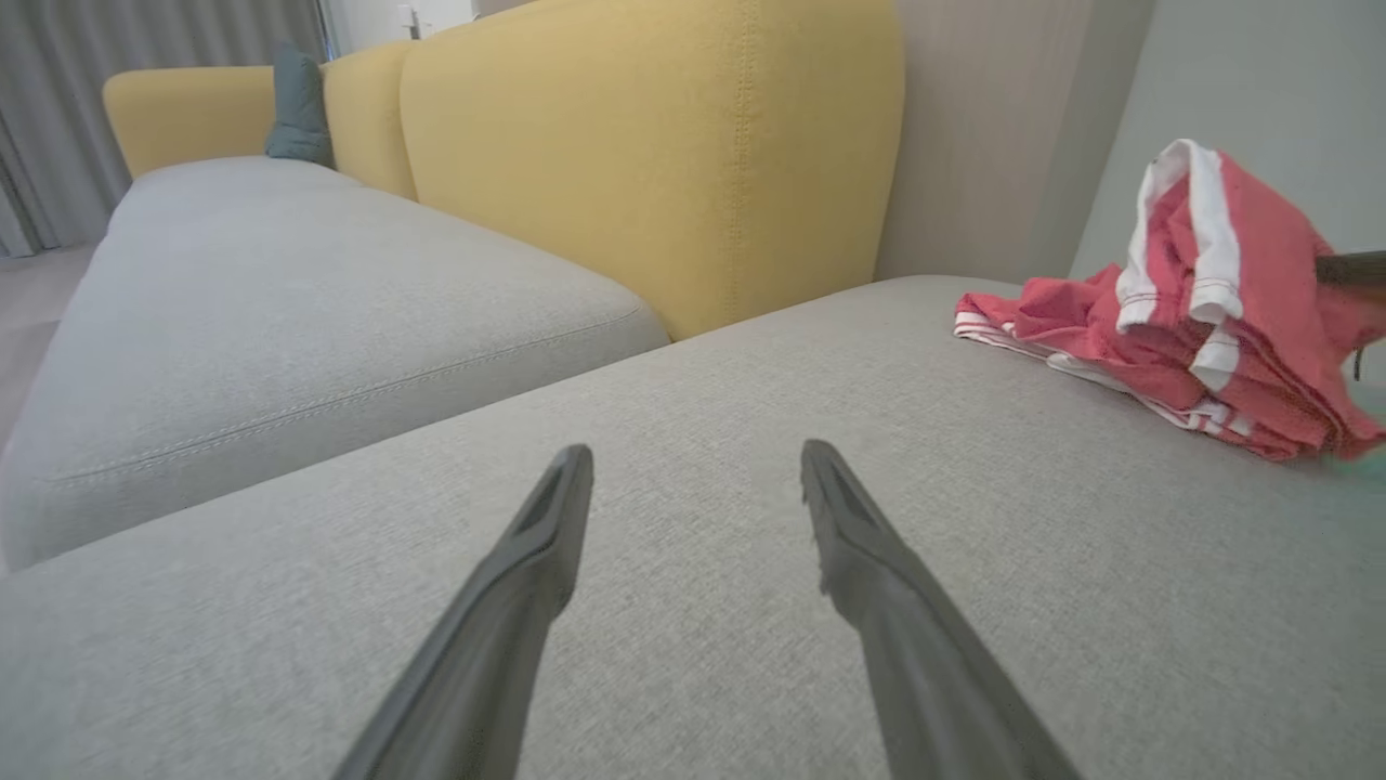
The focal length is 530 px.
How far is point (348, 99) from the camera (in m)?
1.49
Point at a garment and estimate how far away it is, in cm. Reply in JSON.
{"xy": [1279, 293], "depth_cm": 23.9}
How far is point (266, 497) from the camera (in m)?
0.24
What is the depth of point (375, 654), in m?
0.16
